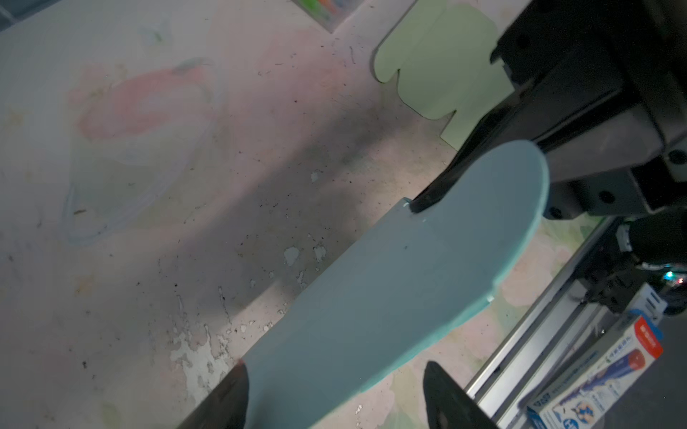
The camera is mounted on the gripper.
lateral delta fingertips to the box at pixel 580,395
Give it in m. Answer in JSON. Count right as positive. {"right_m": 0.293}
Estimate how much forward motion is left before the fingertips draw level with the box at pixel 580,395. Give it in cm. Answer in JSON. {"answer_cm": 10.8}
